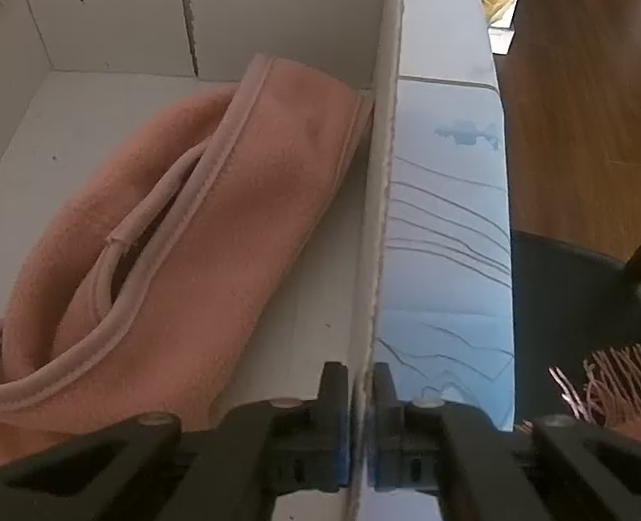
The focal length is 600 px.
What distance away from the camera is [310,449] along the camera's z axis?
0.10m

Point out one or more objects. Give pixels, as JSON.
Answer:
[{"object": "box", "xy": [382, 185]}]

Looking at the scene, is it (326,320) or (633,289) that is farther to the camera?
(633,289)

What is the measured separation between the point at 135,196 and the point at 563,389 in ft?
1.64

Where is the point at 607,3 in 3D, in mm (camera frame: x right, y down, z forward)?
(996, -895, 1796)

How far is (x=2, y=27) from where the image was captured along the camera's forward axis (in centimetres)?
29.1

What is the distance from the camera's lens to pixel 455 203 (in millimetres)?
313

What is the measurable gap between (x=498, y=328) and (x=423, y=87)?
16.5 cm

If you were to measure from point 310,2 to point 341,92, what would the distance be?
0.06m

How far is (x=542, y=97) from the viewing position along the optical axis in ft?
4.97

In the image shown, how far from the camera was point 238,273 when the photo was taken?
243 mm

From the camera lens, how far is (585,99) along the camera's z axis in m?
1.52

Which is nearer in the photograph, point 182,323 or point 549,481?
point 549,481

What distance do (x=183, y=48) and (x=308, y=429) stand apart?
28.6 centimetres

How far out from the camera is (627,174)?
1.38 m

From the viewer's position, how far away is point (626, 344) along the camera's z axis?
2.009ft

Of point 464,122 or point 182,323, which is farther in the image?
point 464,122

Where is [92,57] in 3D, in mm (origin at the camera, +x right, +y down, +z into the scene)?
(-145, -125, 345)
